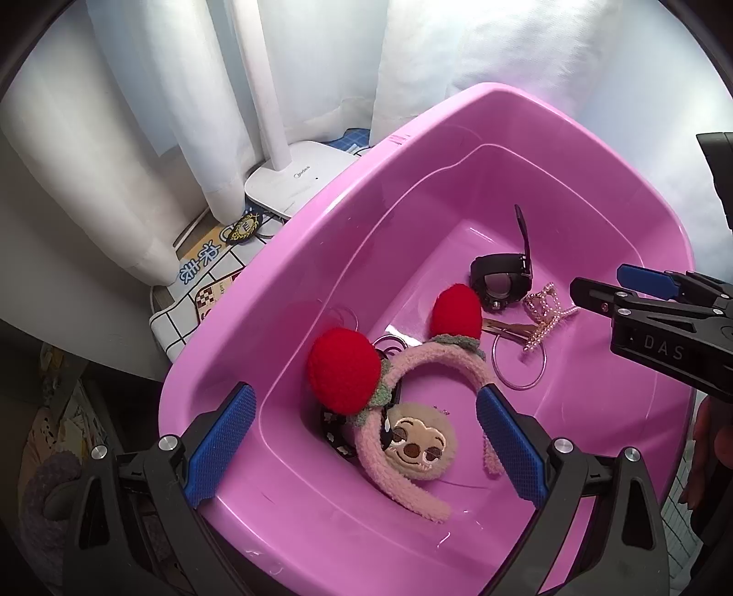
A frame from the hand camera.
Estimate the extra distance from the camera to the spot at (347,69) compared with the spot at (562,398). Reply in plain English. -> Compared with the spot at (562,398), the spot at (347,69) is farther from the lens by 6.6 cm.
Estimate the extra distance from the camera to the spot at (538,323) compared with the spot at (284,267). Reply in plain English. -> Compared with the spot at (284,267), the spot at (538,323) is farther from the lens by 17.7 cm.
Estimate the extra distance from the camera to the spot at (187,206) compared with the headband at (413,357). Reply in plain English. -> Compared with the headband at (413,357), the spot at (187,206) is farther from the lens by 10.4 cm.
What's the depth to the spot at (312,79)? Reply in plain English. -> The range from the camera to the spot at (312,79) is 27.2 cm.
